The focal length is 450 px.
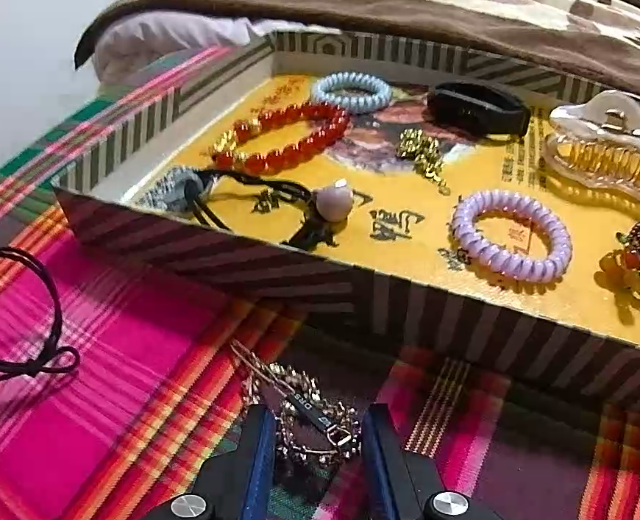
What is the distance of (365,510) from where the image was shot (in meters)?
0.111

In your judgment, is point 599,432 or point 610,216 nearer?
point 599,432

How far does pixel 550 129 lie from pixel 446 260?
158 millimetres

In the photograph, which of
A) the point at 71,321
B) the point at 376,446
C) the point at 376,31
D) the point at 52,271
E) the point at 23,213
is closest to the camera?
the point at 376,446

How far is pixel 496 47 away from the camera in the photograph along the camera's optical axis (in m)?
0.507

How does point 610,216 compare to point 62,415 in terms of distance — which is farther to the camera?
point 610,216

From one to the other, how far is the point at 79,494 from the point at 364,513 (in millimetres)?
88

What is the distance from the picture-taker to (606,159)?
20.0 cm

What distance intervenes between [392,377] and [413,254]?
0.055 meters

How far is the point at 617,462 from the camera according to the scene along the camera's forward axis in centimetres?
11.2

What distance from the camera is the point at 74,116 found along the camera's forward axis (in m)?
0.322

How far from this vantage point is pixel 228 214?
0.202 meters

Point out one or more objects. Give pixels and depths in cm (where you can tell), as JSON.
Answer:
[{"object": "metal chain bracelet", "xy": [311, 392]}, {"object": "striped tray", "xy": [318, 282], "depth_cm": 14.4}]

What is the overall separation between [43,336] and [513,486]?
0.181 m

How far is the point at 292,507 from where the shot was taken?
11.2 cm

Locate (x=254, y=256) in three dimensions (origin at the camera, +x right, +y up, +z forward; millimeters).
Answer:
(-21, 1, 147)

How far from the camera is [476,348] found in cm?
13.5

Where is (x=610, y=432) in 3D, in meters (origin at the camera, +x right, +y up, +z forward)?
(0.097, -0.055, 0.120)
